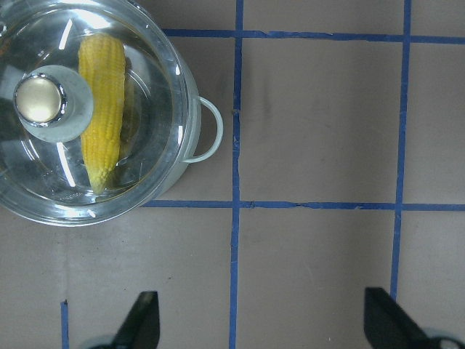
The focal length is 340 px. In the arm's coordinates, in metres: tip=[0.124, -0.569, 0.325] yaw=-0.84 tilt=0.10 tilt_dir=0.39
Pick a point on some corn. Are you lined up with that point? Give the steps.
Corn: pixel (102, 59)
Going straight down, the gripper lands at: (237, 214)
Error right in the picture ≈ -0.149 m
Error up in the picture ≈ 0.187 m
Picture right, in the arm's axes = (cos(yaw), sin(yaw)) = (cos(-0.84), sin(-0.84)) = (0.667, -0.745)
Picture up, in the arm's axes = (-sin(yaw), cos(yaw)) = (0.745, 0.667)
Move = error right × picture right + error up × picture up = -0.149 × (0.667, -0.745) + 0.187 × (0.745, 0.667) = (0.040, 0.236) m
Target = tip + move = (0.124, -0.569) + (0.040, 0.236) = (0.164, -0.333) m
Length of the move = √(0.040² + 0.236²) = 0.239 m
Lined up (within 0.02 m)? 0.239 ≥ 0.02, so no
